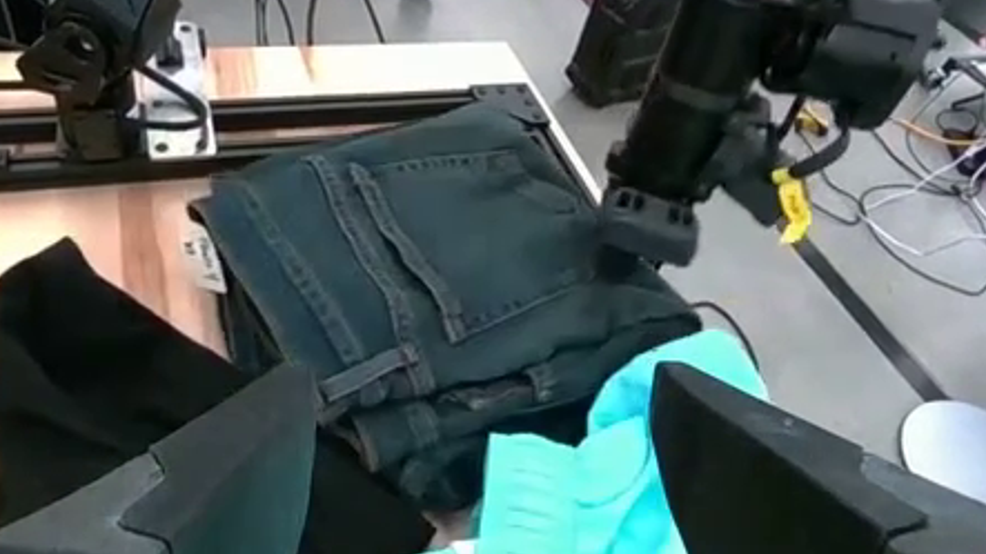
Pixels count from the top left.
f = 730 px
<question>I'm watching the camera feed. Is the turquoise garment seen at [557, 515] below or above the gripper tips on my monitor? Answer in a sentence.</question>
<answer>The turquoise garment seen at [557, 515] appears below the gripper tips in the 2D image.</answer>
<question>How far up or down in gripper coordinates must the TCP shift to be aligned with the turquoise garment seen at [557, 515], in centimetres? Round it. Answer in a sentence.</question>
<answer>In the tool frame, the vertical correction needed to align with the turquoise garment seen at [557, 515] is 18 cm down.</answer>
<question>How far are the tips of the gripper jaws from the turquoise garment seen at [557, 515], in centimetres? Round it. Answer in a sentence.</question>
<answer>Distance from the claw tips to the turquoise garment seen at [557, 515] is estimated at 27 cm.</answer>
